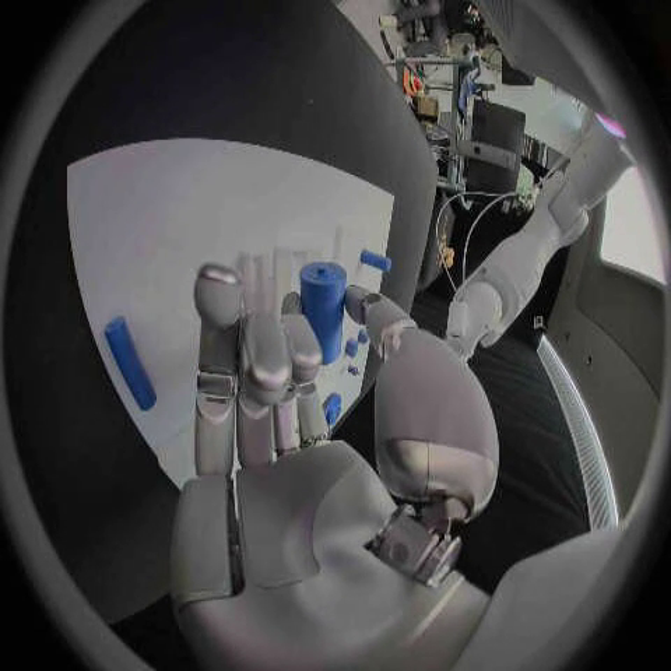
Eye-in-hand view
Is the camera more than 200 mm away from point <193, 175>? Return a boolean.
False
please estimate depth for point <366, 136>
Tell me briefly.
Maybe 187 mm.
Can you measure point <171, 383> to point <193, 175>? Tell me briefly.
Estimated: 118 mm.
ok so point <421, 143> and point <179, 312>, which one is further away from the camera in this shot
Tell me briefly.
Point <421, 143> is the more distant one.
From the camera's point of view, is point <320, 253> more than 300 mm away? Return a boolean.
False
Which is further into the scene, point <294, 284> or point <171, 383>? Tell me briefly.
Point <294, 284> lies farther out.
What's the straight distance from point <366, 136> over to point <421, 143>? Tell me briefly.
About 251 mm apart.
